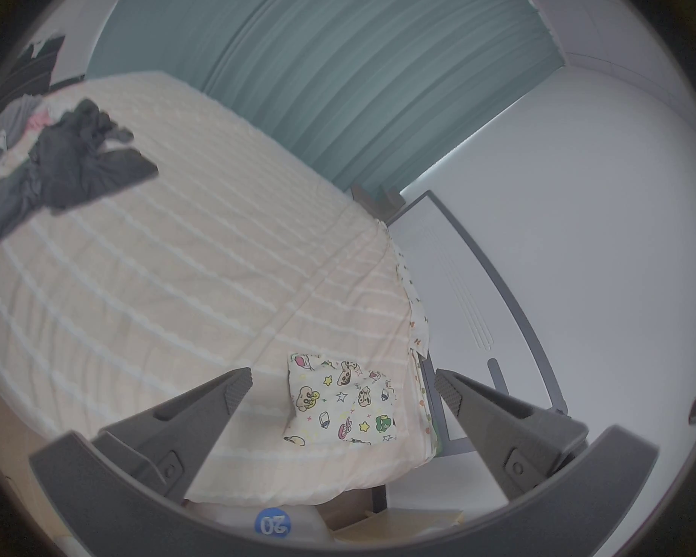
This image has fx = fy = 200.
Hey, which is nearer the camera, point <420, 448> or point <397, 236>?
point <420, 448>
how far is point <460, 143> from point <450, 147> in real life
approx. 9.8 centimeters
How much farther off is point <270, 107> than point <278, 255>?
approx. 53.5 centimeters
